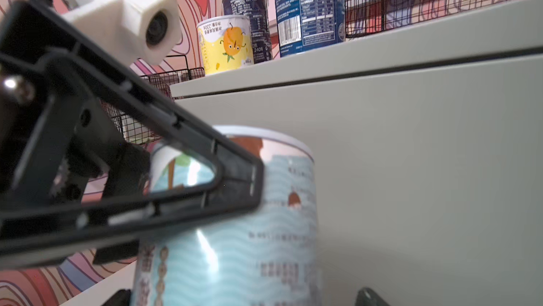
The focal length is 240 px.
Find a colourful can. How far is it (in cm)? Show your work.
Location: (225, 31)
Opposite edges: (200, 48), (250, 38)
Span in the image = sqrt((250 - 200)^2 + (48 - 38)^2) = 51 px
Physical span: about 7.1 cm
Distance = focal length * physical span / span in the image = 240 * 7.1 / 51 = 33.4 cm
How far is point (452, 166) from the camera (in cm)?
14.3
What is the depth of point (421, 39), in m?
0.14
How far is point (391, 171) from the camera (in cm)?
17.2
